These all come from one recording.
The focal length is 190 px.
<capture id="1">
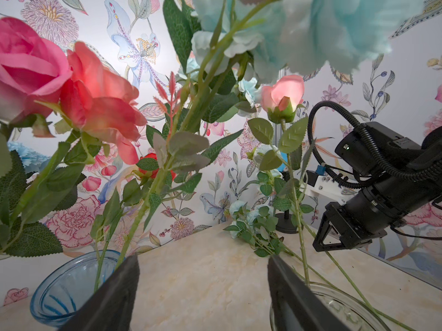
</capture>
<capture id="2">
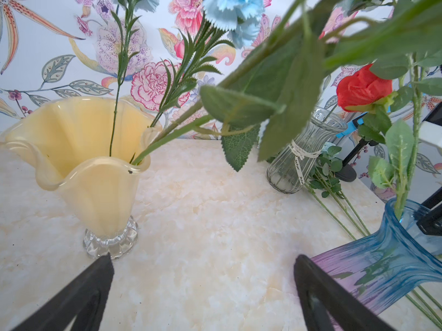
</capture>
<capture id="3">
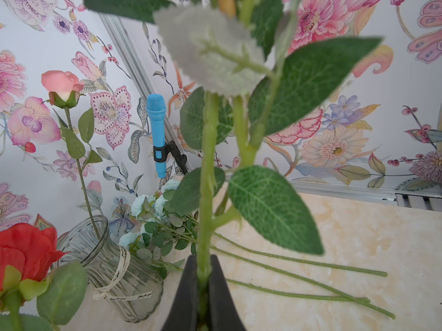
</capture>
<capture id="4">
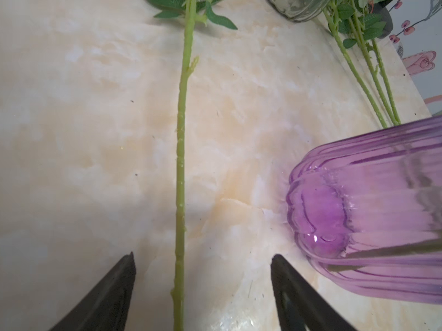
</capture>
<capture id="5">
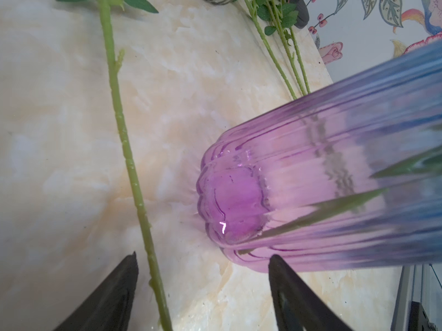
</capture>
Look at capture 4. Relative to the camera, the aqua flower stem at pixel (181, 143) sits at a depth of 13.1 centimeters.
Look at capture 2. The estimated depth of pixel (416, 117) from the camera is 25.0 centimeters.
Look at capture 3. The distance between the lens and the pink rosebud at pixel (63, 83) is 29.5 centimeters.
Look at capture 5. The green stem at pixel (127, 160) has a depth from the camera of 12.2 centimeters.
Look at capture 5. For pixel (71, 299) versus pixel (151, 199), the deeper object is pixel (151, 199).
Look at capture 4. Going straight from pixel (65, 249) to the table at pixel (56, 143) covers 5.3 centimeters.
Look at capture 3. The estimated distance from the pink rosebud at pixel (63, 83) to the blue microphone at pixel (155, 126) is 19.9 centimeters.
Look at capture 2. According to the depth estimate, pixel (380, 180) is 25.0 centimeters from the camera.
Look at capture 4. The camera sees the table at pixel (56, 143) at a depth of 9.4 centimeters.
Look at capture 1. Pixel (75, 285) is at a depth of 23.3 centimeters.
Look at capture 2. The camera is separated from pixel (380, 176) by 24.9 centimeters.
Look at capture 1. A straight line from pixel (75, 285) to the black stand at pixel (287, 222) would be 63.8 centimeters long.
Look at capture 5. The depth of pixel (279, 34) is 33.1 centimeters.
